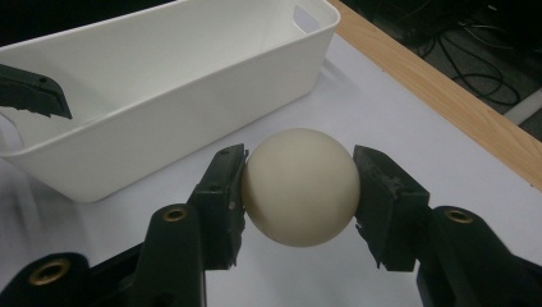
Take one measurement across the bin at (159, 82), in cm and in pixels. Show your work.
Real size ≈ 26.3 cm
Opposite edges: (17, 132), (326, 50)
Size in the image = √((326 − 17)² + (132 − 50)²) = 320 px
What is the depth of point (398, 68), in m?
0.398
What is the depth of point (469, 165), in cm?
28.8
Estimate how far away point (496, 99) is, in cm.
129.7
